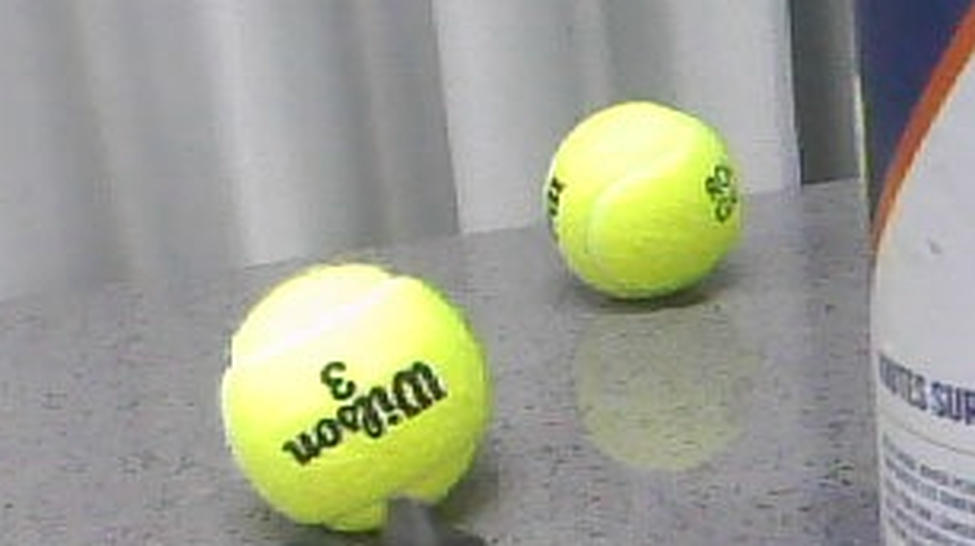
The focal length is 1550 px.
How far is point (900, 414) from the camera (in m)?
0.264
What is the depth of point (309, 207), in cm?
67.8
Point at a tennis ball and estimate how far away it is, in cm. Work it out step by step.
Pixel: (350, 398)
Edge pixels: (229, 450), (475, 338)
Apparent size = sqrt((475 - 229)^2 + (450 - 338)^2) = 270 px
Real size: about 6.7 cm
Distance = focal length * real size / apparent size = 1550 * 6.7 / 270 = 38.5 cm
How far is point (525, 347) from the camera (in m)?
0.519
